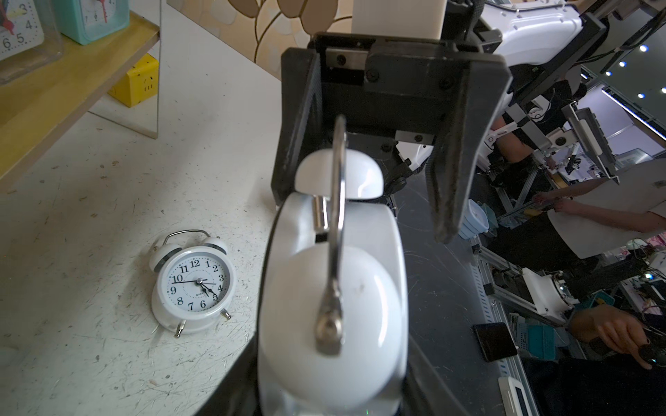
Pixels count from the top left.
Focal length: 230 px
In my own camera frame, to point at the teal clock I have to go up.
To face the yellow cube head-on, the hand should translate 11.7 inches left and 3.2 inches up.
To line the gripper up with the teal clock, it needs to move 7.9 inches left.
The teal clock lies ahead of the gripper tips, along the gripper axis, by 6.9 inches.
